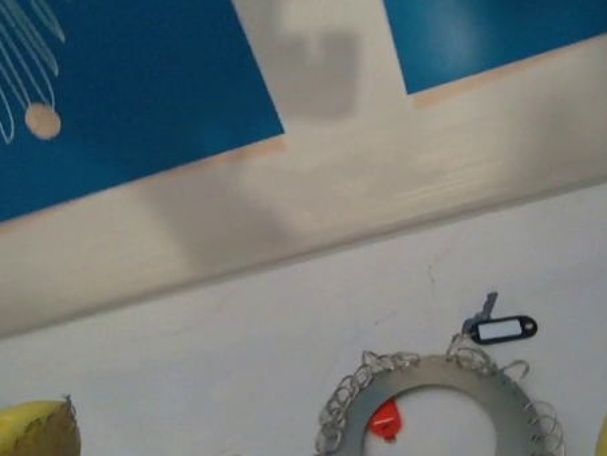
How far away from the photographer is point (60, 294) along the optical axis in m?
0.646

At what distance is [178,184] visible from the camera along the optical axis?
557 mm

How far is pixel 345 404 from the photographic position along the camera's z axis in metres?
0.371

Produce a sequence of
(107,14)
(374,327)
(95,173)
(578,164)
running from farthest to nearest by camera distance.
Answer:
1. (95,173)
2. (578,164)
3. (107,14)
4. (374,327)

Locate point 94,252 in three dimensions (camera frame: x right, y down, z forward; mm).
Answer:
(-238, 29, 610)

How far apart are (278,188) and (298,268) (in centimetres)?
8.6

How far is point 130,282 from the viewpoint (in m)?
0.628

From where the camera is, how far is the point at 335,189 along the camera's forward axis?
545mm

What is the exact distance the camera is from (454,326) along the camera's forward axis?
1.319ft

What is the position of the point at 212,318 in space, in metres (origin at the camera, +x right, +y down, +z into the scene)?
(-0.090, 0.090, 0.528)

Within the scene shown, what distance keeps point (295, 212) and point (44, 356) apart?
0.316 meters

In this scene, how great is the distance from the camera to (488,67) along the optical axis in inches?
18.52

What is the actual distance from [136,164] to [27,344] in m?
0.258

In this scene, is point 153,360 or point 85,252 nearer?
point 153,360

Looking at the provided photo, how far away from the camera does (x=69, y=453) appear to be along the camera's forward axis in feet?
0.306

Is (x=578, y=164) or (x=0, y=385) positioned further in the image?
(x=0, y=385)

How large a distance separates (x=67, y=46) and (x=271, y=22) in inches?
7.45

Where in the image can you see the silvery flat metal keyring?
(520,437)
